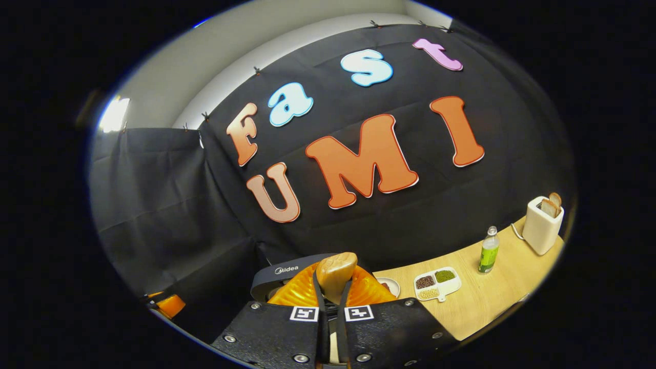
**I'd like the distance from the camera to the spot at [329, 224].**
From where the picture was taken, the spot at [329, 224] is about 28.1 inches away.

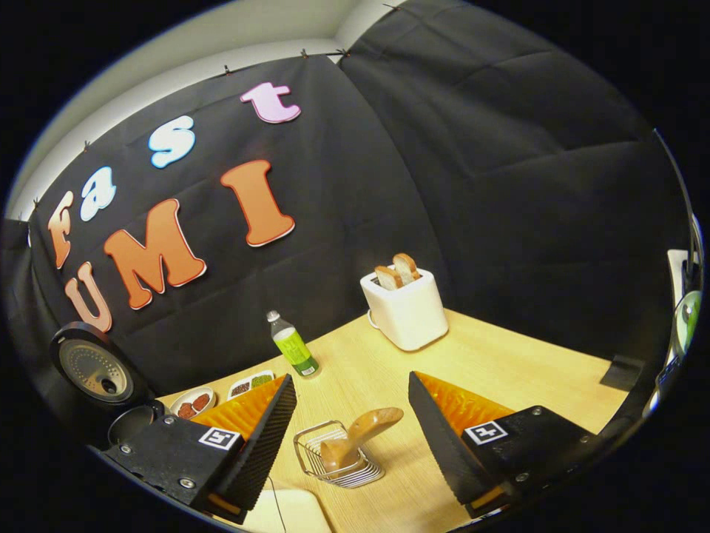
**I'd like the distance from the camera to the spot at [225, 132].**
From where the picture was taken, the spot at [225, 132] is about 24.0 inches away.

